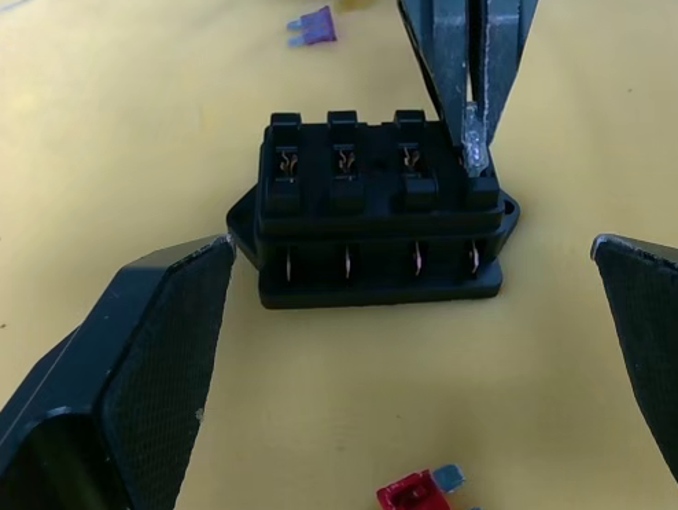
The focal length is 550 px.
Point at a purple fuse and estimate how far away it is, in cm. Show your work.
Pixel: (314, 26)
Endpoints: (289, 31), (332, 23)
Size in the image = √((332 − 289)² + (31 − 23)²) = 44 px
Actual size ≈ 1.7 cm
Depth = focal length × actual size ÷ size in the image = 550 × 1.7 ÷ 44 = 21.2 cm
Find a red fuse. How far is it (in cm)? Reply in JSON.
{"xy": [424, 506], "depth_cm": 11.2}
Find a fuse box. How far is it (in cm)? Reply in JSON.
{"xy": [376, 212], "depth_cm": 13.0}
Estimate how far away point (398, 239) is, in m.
0.13
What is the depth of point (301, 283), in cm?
14.0
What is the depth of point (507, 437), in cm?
11.7
